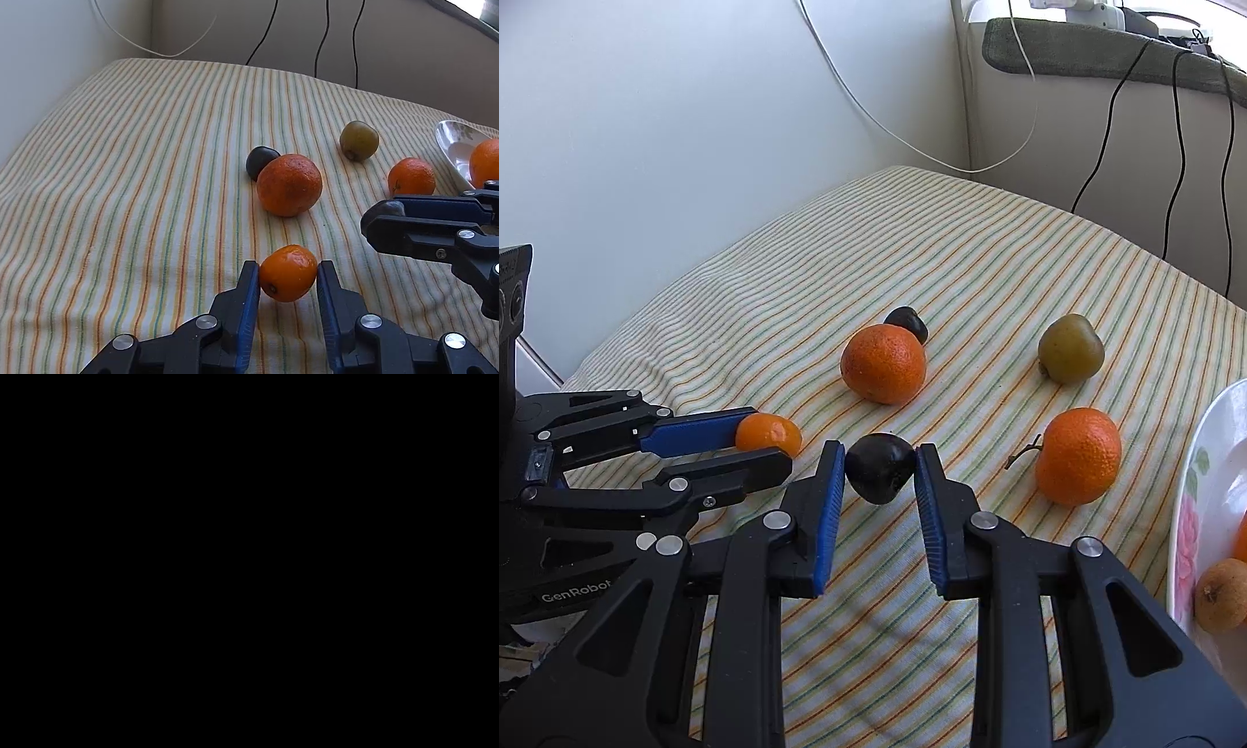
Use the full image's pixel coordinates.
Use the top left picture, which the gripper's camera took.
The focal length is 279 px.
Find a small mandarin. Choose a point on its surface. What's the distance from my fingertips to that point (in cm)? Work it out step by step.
Where the fingertips would meet: pixel (287, 268), depth ~ 13.1 cm
Small mandarin: pixel (287, 272), depth ~ 10.8 cm
Ahead = object depth - fingertip depth = 10.8 - 13.1 = -2.3 cm
Right of the fingertips ~ 0.0 cm
Down from the fingertips ~ -0.4 cm
Total distance = sqrt(ahead**2 + right**2 + down**2) = sqrt((-2.3)**2 + 0.0**2 + (-0.4)**2) = 2.3 cm
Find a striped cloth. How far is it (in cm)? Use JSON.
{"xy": [111, 177], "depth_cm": 15.9}
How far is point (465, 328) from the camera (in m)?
0.13
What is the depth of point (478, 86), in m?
0.50
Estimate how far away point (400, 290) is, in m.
0.14
